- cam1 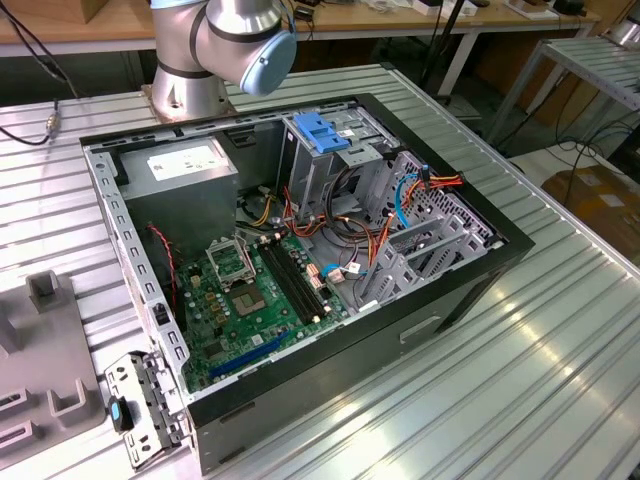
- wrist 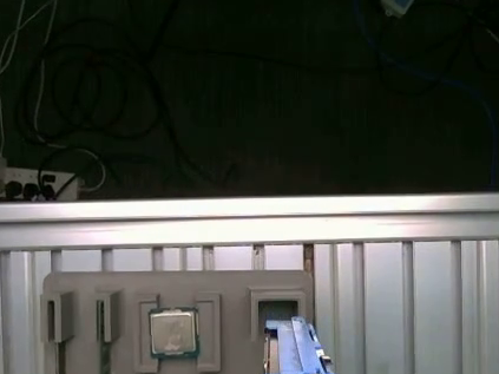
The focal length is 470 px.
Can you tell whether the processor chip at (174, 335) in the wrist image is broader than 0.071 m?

no

